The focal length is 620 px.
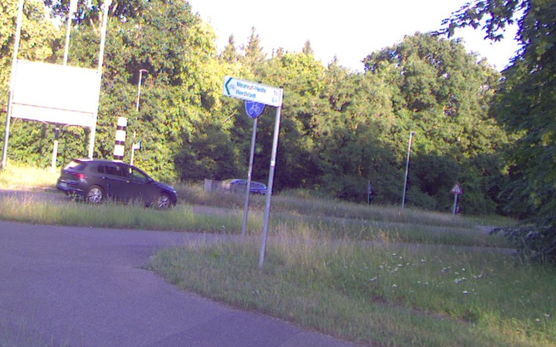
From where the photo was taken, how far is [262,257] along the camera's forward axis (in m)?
9.67

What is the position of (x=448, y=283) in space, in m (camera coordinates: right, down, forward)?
(2.44, 1.56, 9.69)

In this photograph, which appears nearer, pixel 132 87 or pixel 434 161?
pixel 132 87

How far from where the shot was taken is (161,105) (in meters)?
52.5

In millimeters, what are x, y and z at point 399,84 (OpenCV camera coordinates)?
(14064, -10285, 77805)

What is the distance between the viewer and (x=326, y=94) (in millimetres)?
66819

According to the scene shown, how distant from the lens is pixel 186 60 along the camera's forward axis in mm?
53343

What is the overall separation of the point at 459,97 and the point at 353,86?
15449 mm

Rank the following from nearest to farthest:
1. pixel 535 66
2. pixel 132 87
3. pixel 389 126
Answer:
pixel 535 66, pixel 132 87, pixel 389 126

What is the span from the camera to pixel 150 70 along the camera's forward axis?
49427mm

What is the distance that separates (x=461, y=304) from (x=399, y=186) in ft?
215

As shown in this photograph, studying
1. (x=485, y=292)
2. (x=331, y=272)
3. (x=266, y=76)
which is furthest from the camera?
(x=266, y=76)

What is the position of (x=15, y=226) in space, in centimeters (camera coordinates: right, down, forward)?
(-496, 97, 1103)

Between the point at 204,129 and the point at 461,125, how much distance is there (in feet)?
118

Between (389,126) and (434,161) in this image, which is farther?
(434,161)

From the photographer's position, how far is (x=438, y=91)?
7634 cm

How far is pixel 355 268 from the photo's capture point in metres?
9.61

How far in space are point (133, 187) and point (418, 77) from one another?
201 feet

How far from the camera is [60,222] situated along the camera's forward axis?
12.1 meters

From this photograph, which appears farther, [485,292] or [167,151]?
[167,151]

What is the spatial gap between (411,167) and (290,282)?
6879 cm

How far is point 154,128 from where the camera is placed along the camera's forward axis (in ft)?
162

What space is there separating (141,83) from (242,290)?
4912 centimetres
